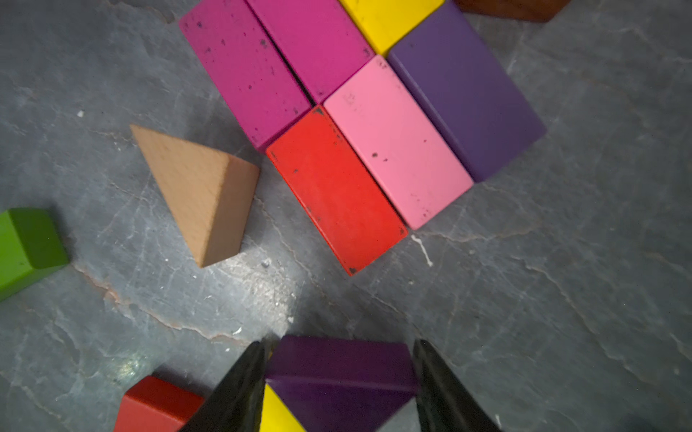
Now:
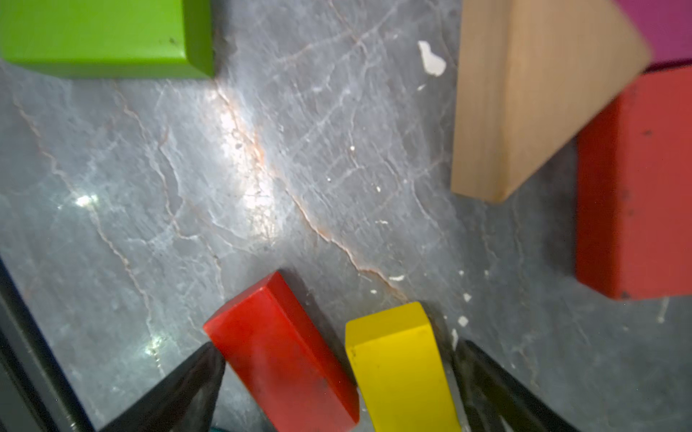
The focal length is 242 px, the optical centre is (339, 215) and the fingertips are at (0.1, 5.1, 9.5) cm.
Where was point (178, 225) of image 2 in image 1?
[83, 370]
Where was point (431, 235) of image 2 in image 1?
[243, 289]
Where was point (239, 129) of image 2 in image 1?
[96, 285]
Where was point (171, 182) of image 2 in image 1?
[68, 342]
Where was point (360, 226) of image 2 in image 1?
[196, 308]
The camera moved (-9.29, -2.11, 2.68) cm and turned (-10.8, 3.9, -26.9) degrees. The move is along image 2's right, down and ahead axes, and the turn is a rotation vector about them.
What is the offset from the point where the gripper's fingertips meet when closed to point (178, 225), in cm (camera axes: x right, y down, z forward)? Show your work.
Same point in image 1: (83, 370)
Lens distortion: small
Corrected for the turn = (83, 370) rotated by (10.8, -3.9, 26.9) degrees = (26, 189)
Disparity in x = 26 - 178 = -152 px
Pixels from centre = 26 - 339 = -313 px
Depth = (focal length * move right - pixels from centre * move ahead) / disparity = (242 * (-9.29) - (-313) * 2.68) / (-152) = (-2248.18 - (-838.84)) / (-152) = -1409.34 / (-152) = 9.3 cm
Right of the camera = (x - centre x) * depth / focal length = (178 - 339) * 9.3 / 242 = -6.2 cm
Down from the camera = (y - centre y) * depth / focal length = (225 - 215) * 9.3 / 242 = 0.4 cm
From the fingertips = (right, down, depth) - fingertips = (-6.2, 0.4, 9.3) - (0.1, 5.1, 9.5) = (-6.3, -4.7, -0.2) cm
Would closing now pinch that exact spot? no
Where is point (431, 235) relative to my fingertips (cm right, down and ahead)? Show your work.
Same point in image 1: (243, 289)
Lens distortion: small
Corrected for the turn = (243, 289) rotated by (10.8, -3.9, 26.9) degrees = (213, 189)
Disparity in x = 213 - 431 = -218 px
Pixels from centre = 213 - 339 = -126 px
Depth = (focal length * move right - pixels from centre * move ahead) / disparity = (242 * (-9.29) - (-126) * 2.68) / (-218) = (-2248.18 - (-337.68)) / (-218) = -1910.5 / (-218) = 8.8 cm
Right of the camera = (x - centre x) * depth / focal length = (431 - 339) * 8.8 / 242 = 3.3 cm
Down from the camera = (y - centre y) * depth / focal length = (235 - 215) * 8.8 / 242 = 0.7 cm
From the fingertips = (right, down, depth) - fingertips = (3.3, 0.7, 8.8) - (0.1, 5.1, 9.5) = (3.2, -4.4, -0.7) cm
Would closing now pinch that exact spot? no
